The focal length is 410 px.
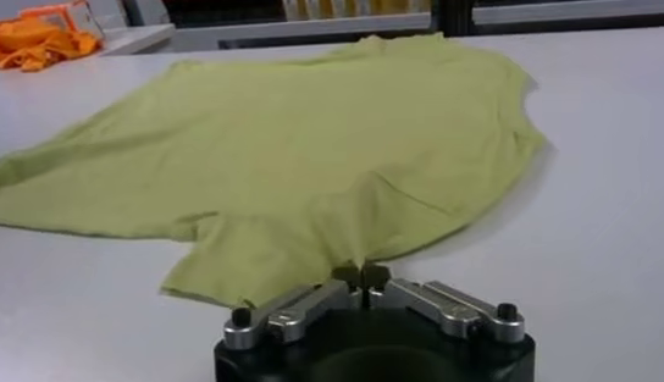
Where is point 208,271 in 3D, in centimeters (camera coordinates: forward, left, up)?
(25.8, 7.7, -5.0)

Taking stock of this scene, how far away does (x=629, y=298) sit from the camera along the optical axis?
0.199 meters

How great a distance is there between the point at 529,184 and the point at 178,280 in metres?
0.248

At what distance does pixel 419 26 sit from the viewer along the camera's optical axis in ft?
3.451

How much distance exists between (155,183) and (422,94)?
0.927 feet

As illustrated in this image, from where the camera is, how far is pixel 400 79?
1.569 feet

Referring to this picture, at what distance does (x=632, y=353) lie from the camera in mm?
177

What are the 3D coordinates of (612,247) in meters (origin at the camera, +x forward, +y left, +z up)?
(0.229, -0.164, -0.033)

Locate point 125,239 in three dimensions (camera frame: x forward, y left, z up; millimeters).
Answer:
(310, 155, -36)

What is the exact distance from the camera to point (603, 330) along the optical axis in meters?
0.188

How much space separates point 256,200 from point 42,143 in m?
0.323

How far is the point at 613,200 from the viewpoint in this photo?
0.260 m

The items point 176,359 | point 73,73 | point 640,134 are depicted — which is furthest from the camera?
point 73,73

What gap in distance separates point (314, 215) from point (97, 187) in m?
0.227

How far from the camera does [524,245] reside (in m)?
0.241

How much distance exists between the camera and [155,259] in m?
0.285

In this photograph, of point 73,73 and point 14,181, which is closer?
point 14,181

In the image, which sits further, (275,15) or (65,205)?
(275,15)

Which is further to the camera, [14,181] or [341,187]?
[14,181]

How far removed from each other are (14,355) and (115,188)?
6.52 inches

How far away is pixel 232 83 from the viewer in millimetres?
561

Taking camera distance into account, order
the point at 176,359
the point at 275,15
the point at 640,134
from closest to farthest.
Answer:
the point at 176,359 → the point at 640,134 → the point at 275,15

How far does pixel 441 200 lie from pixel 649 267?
0.124 metres
